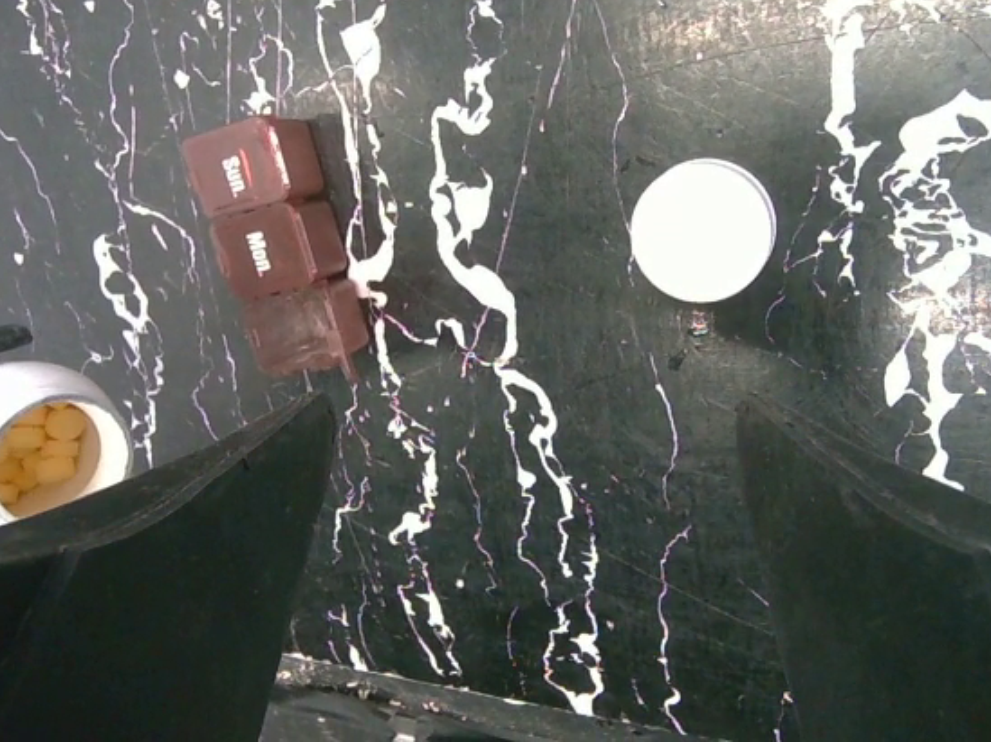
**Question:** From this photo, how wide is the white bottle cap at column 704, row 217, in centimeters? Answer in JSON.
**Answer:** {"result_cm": 3.9}

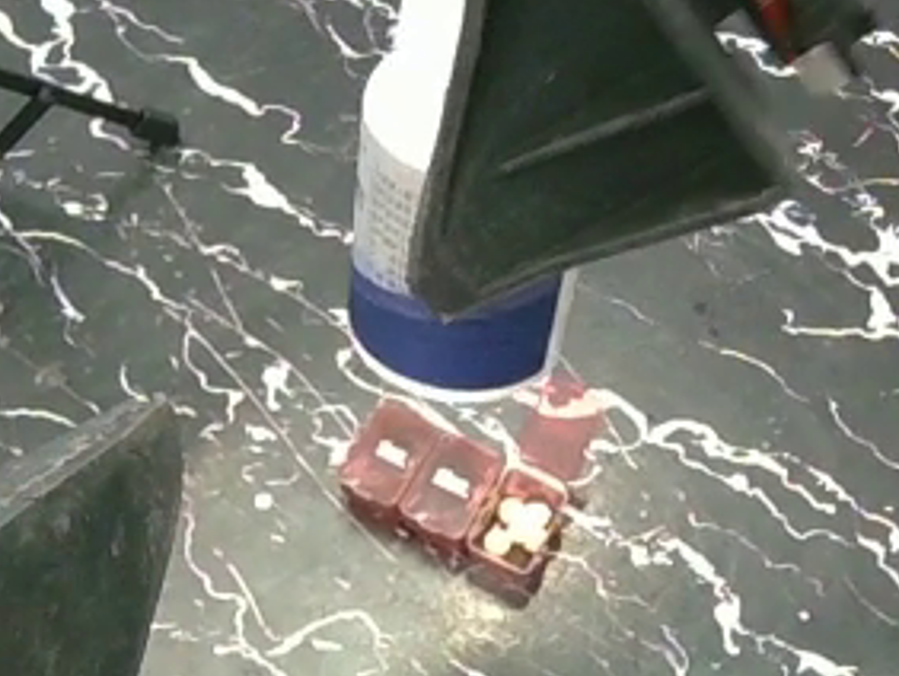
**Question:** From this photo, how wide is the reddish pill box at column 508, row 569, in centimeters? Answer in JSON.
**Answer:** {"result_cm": 3.3}

